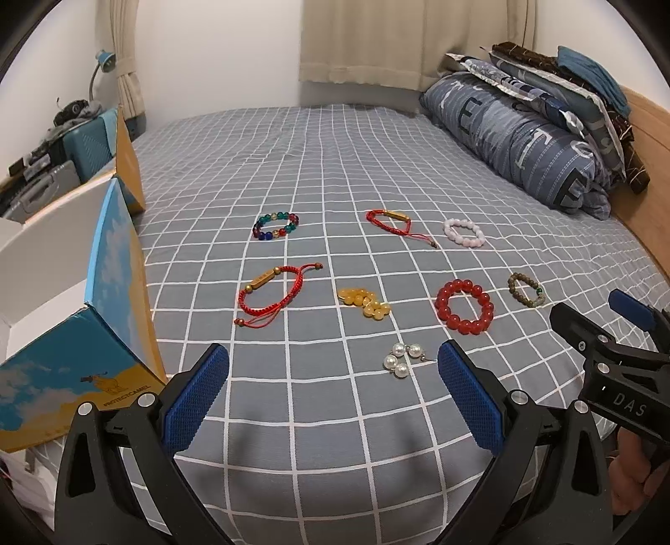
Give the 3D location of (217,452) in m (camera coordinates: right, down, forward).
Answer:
(-0.081, 0.124, 0.136)

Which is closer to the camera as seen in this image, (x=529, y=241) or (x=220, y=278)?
(x=220, y=278)

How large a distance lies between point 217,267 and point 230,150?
0.580m

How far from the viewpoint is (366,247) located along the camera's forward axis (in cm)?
31.5

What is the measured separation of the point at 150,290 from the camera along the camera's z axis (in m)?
0.248

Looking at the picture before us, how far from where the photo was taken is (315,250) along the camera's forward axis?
30.6 centimetres

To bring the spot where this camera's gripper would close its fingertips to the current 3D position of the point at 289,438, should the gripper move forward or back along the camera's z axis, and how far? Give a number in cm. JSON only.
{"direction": "forward", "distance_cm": 2.1}

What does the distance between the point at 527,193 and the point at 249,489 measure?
2.806 feet

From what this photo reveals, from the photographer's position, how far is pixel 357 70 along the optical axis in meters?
0.808

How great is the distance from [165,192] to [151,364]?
461 millimetres

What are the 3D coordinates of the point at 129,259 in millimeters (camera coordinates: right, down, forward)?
(-214, -17, 208)

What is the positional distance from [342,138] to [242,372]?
0.803m

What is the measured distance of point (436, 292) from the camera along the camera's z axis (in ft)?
0.870

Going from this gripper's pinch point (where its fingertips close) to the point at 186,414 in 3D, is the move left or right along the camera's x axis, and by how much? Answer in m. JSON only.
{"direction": "left", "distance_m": 0.050}

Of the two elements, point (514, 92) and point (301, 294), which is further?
point (514, 92)

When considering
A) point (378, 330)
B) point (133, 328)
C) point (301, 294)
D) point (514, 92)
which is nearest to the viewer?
point (133, 328)

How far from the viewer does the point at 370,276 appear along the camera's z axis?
0.911 ft

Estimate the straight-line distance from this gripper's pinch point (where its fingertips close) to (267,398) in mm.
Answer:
88

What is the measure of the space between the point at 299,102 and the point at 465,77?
768 mm

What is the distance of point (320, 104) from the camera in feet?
3.298

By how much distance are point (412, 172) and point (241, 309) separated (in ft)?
1.694

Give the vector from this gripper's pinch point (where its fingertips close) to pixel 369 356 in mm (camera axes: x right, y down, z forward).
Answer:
(31, 32, 76)

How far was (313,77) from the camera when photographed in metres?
0.832

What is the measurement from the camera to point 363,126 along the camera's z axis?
0.861m

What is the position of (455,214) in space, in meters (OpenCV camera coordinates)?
(0.213, -0.107, 0.403)

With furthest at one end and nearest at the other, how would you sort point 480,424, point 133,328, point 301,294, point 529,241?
point 529,241 > point 301,294 > point 133,328 > point 480,424

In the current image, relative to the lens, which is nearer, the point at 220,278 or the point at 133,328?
the point at 133,328
